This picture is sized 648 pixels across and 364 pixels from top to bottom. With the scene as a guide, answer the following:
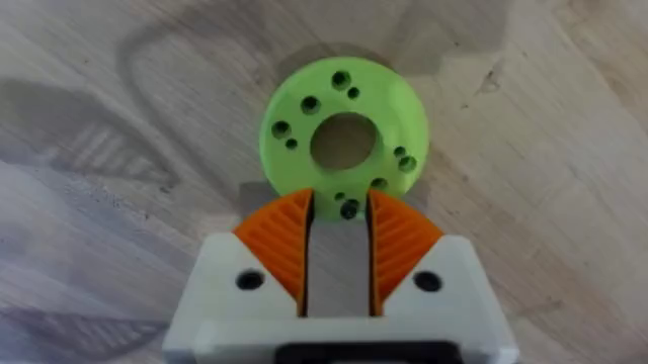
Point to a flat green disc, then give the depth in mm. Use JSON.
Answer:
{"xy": [304, 111], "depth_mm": 181}

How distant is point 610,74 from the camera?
205mm

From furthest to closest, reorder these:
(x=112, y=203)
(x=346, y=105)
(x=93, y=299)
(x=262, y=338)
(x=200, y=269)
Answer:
(x=93, y=299)
(x=112, y=203)
(x=346, y=105)
(x=200, y=269)
(x=262, y=338)

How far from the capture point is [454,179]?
0.726 ft

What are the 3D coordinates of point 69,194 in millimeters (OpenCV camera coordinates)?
(-143, 10, 204)

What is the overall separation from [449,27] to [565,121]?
0.299ft

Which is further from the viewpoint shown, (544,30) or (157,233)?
(157,233)

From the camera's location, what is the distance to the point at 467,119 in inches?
8.17

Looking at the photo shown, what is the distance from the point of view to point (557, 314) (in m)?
0.27

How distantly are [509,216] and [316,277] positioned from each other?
129mm

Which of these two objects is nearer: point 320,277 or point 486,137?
point 486,137

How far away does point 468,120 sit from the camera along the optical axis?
208 millimetres

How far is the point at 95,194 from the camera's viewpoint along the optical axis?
0.21 meters

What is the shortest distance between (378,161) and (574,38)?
122 mm

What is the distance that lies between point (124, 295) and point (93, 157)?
93mm

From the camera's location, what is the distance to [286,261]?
0.426 ft

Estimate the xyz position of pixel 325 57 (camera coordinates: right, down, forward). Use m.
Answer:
(-0.001, -0.061, 0.187)

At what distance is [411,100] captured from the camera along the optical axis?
0.18 meters
